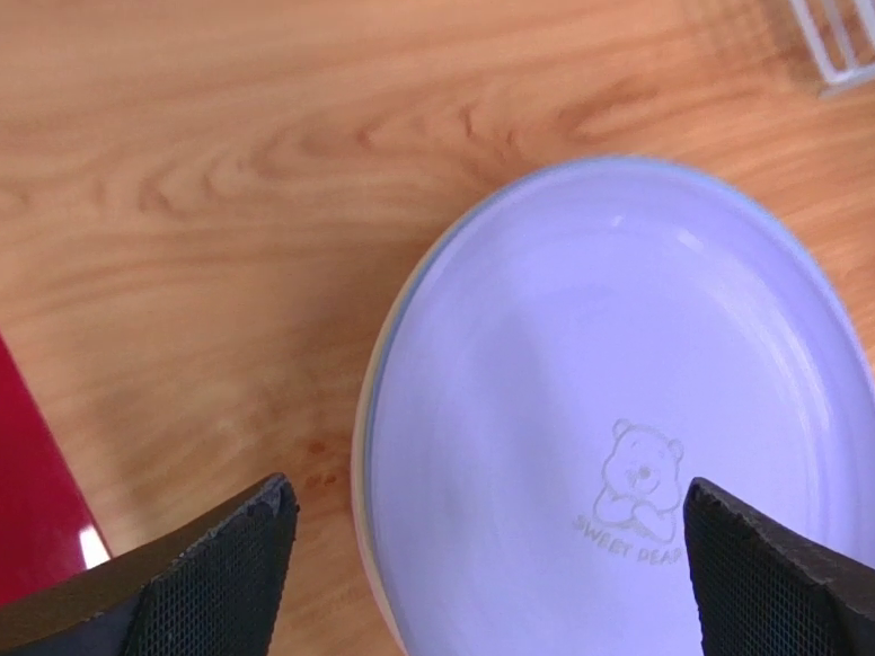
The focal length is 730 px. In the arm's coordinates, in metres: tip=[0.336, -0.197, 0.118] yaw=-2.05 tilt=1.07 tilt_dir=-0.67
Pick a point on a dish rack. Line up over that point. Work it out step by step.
Dish rack: pixel (874, 30)
Going straight down, the gripper lands at: (403, 504)
Gap right in the picture ≈ 0.212 m
Gap up in the picture ≈ 0.219 m
Picture right, in the arm's axes = (cos(yaw), sin(yaw)) = (cos(-2.05), sin(-2.05)) = (-0.461, -0.887)
Picture up, in the arm's axes = (-sin(yaw), cos(yaw)) = (0.887, -0.461)
Move = gap right × picture right + gap up × picture up = 0.212 × (-0.461, -0.887) + 0.219 × (0.887, -0.461) = (0.097, -0.289) m
Target = tip + move = (0.336, -0.197) + (0.097, -0.289) = (0.433, -0.486) m
Distance to move = √(0.097² + (-0.289)²) = 0.305 m
Lined up before the move (within 0.02 m)? 0.305 ≥ 0.02, so no
